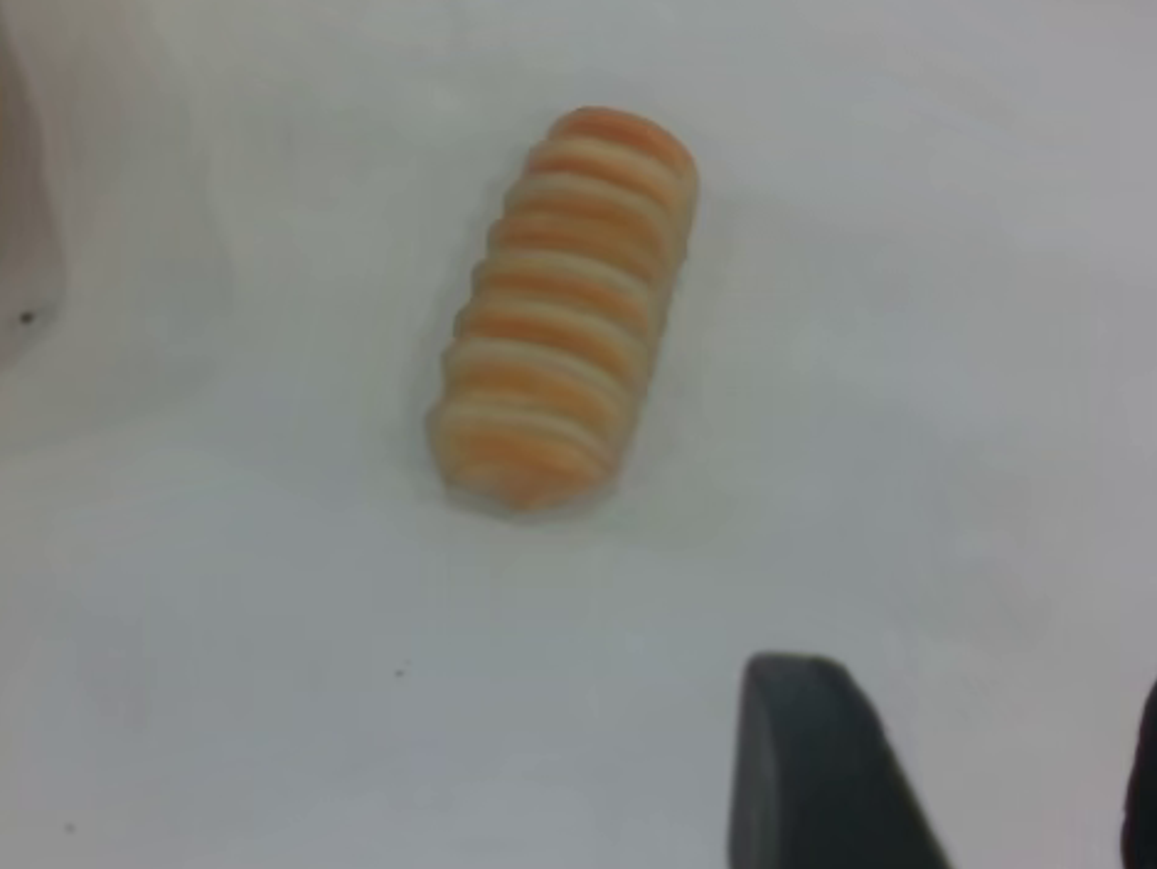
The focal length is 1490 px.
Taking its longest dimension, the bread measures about 5.5 inches.
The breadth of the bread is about 2.5 inches.
